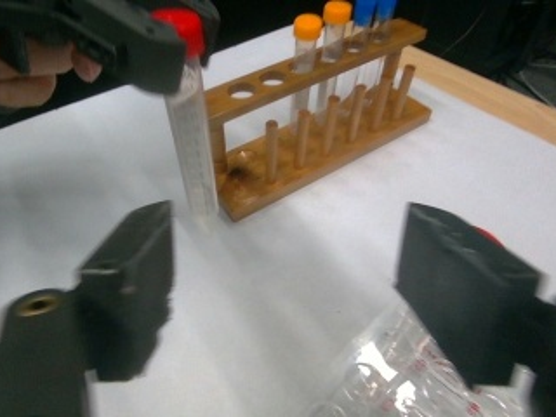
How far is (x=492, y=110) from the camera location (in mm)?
454

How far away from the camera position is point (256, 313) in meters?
0.261

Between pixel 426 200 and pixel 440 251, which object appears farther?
pixel 426 200

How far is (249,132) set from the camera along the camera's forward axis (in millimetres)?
394

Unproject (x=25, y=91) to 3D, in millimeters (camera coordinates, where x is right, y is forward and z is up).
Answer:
(-129, 182, 60)

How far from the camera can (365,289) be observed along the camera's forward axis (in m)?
0.275

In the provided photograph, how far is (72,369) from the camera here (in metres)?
0.051

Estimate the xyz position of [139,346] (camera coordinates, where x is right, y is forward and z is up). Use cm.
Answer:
(-2.8, 7.5, -2.8)

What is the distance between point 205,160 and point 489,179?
11.21 inches

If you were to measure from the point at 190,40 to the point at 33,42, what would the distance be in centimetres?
8.7

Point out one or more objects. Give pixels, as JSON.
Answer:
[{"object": "wooden rack", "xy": [317, 131]}, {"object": "clear plastic rack", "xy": [403, 372]}]

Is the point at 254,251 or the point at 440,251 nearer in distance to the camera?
the point at 440,251

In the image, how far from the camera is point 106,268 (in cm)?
6.8

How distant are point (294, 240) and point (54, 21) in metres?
0.221

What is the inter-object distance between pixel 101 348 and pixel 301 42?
10.66 inches

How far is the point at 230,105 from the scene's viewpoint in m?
0.280

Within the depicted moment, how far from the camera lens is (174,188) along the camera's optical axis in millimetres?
340

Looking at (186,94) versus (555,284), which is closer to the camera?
(186,94)
